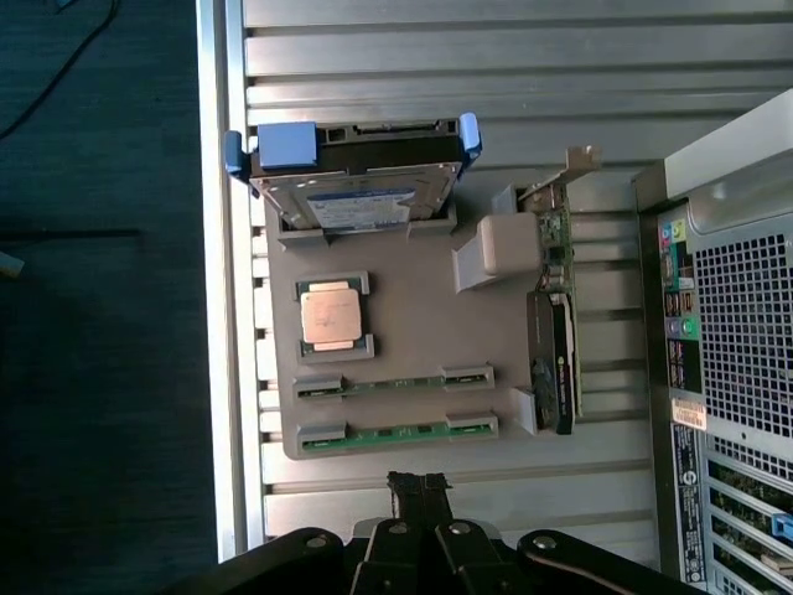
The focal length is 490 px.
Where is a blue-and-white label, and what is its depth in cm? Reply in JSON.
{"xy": [364, 210], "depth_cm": 30.1}
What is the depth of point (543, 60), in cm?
39.5
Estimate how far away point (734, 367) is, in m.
0.303
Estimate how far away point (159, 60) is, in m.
1.261
